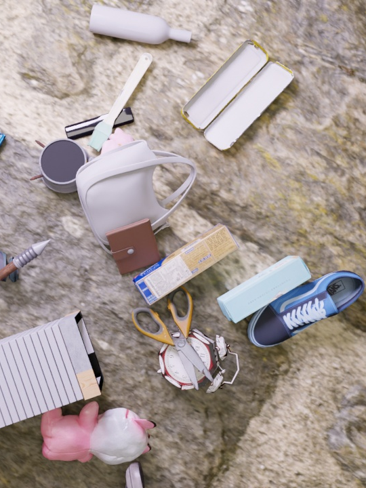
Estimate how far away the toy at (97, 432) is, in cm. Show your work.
Opposite edges: (41, 417), (155, 425)
True span ~ 21.5 cm
Apparent span = sqrt((155 - 41)**2 + (425 - 417)**2) = 114 px
Focal length ~ 620 px
Depth = focal length * true span / apparent span = 620 * 21.5 / 114 = 116.9 cm
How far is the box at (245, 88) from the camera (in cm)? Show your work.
Opposite edges: (277, 62), (206, 139)
True span ~ 20.6 cm
Apparent span = sqrt((277 - 206)**2 + (139 - 62)**2) = 105 px
Depth = focal length * true span / apparent span = 620 * 20.6 / 105 = 121.6 cm
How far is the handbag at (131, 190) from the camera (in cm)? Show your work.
Opposite edges: (84, 215), (194, 165)
True span ~ 22.9 cm
Apparent span = sqrt((194 - 84)**2 + (215 - 165)**2) = 121 px
Depth = focal length * true span / apparent span = 620 * 22.9 / 121 = 117.3 cm
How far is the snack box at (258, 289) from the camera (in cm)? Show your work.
Opposite edges: (222, 312), (305, 263)
True span ~ 18.4 cm
Apparent span = sqrt((305 - 222)**2 + (312 - 263)**2) = 96 px
Depth = focal length * true span / apparent span = 620 * 18.4 / 96 = 118.8 cm
